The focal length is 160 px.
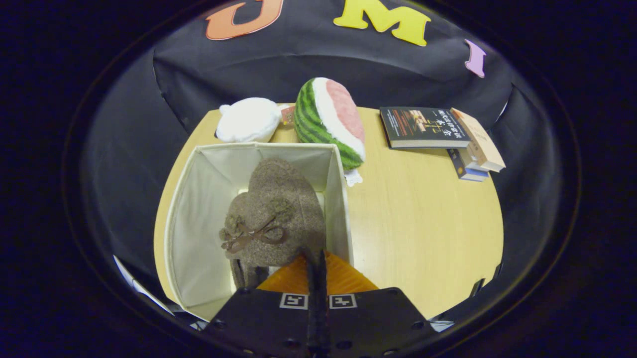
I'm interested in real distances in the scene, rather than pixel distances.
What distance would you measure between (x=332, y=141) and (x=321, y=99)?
10.7 cm

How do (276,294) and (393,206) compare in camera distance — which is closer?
(276,294)

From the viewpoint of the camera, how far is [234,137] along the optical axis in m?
0.282

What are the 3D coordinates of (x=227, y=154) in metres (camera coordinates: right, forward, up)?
(-0.132, 0.190, 0.043)

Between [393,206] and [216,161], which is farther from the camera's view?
[393,206]

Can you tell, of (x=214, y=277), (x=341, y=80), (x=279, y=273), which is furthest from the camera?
(x=341, y=80)

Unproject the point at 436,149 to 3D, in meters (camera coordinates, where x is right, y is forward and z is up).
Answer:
(0.373, 0.421, 0.122)

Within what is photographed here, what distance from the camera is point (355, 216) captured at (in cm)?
30.4

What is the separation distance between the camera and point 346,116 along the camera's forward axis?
0.282 meters

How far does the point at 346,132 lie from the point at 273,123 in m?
0.174

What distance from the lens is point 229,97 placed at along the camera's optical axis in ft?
1.608

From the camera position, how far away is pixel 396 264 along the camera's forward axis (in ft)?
0.816

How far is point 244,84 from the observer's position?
1.476ft

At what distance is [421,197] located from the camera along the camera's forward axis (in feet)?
1.099

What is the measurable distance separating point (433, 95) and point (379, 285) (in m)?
0.835

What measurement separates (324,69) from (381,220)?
0.581 m

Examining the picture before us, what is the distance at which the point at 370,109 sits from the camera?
494 millimetres
